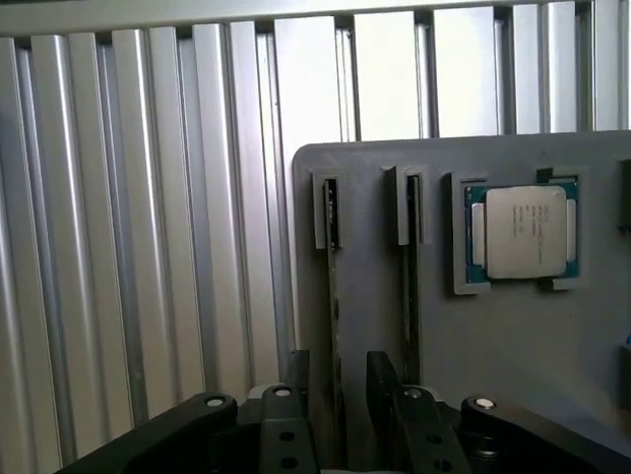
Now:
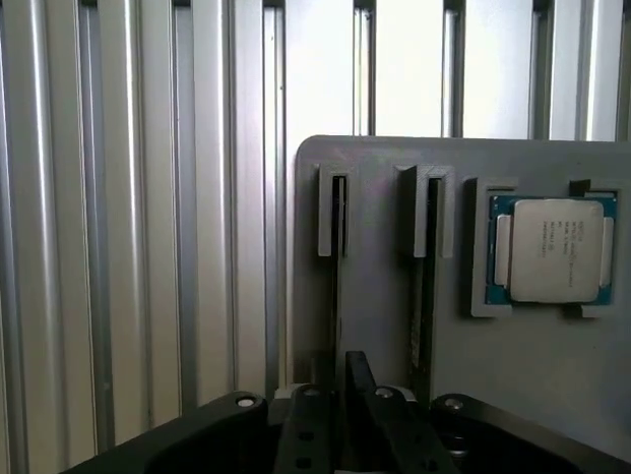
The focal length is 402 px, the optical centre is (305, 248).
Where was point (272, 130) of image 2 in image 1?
[270, 141]
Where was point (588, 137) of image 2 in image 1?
[552, 129]
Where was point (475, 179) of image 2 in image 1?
[450, 173]
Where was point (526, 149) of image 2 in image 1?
[494, 143]
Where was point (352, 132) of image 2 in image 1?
[340, 139]
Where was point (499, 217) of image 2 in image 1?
[473, 205]
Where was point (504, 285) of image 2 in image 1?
[482, 265]
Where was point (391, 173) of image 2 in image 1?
[377, 172]
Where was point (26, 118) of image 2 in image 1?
[56, 145]
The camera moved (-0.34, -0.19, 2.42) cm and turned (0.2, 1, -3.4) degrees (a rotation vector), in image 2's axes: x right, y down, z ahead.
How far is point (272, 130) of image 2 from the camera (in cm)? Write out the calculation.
Same point in image 1: (270, 141)
Lens distortion: small
Corrected for the turn = (270, 141) rotated by (-0.2, -1, 3.4) degrees = (269, 140)
Shift in y = 140 − 130 = 10 px
Pixels from centre = 140 − 248 = -108 px
Depth = (focal length × move down − pixels from centre × move ahead) / shift = (402 × (-0.19) − (-108) × 2.42) / 10 = (-76.38 − (-261.36)) / 10 = 184.98 / 10 = 18.5 cm
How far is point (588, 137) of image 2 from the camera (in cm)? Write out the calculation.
Same point in image 1: (552, 129)
Lens distortion: small
Corrected for the turn = (552, 129) rotated by (-0.2, -1, 3.4) degrees = (549, 146)
Shift in x = 549 − 588 = -39 px
Pixels from centre = 549 − 305 = 244 px
Depth = (focal length × move right − pixels from centre × move ahead) / shift = (402 × (-0.34) − 244 × 2.42) / (-39) = (-136.68 − 590.48) / (-39) = -727.16 / (-39) = 18.6 cm
